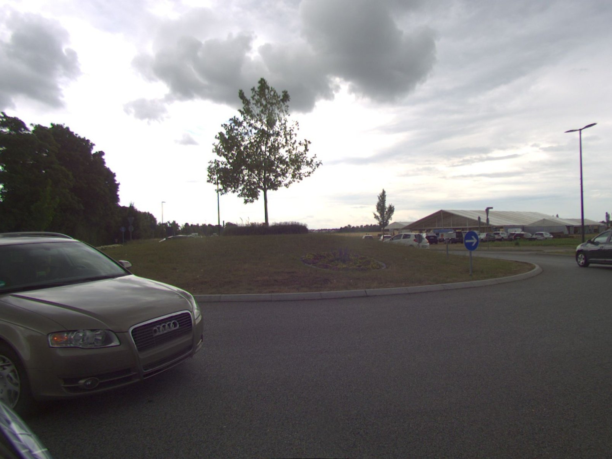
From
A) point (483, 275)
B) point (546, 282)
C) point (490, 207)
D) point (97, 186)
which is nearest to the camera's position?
point (546, 282)

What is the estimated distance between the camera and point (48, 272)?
477 centimetres

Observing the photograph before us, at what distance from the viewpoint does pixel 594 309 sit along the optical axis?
6.64 meters

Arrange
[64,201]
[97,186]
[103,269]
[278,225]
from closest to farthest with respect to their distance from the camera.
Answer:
[103,269] → [278,225] → [64,201] → [97,186]

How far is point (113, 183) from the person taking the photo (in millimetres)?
54614

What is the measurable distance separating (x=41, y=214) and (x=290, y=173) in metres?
22.8

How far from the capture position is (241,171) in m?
17.6

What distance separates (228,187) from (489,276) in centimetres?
1295

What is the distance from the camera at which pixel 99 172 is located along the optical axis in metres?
48.0

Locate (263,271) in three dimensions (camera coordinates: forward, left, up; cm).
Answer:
(1037, 113, -109)

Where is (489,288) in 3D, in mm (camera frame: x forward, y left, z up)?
(9088, -4391, -1364)

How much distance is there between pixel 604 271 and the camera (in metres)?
13.0

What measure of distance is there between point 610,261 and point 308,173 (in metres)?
12.7

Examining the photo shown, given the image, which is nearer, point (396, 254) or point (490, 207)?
point (396, 254)

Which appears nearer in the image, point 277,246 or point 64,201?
point 277,246

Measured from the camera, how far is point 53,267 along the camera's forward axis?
509 cm

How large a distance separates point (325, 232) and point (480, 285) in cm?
974

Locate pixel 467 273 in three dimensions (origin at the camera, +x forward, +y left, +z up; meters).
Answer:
(11.69, -4.99, -1.32)

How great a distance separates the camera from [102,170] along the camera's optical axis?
1912 inches

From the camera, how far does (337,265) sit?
11.6 metres

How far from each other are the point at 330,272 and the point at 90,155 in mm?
46557

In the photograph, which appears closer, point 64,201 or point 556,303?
point 556,303

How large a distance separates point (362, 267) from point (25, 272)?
8.38 metres
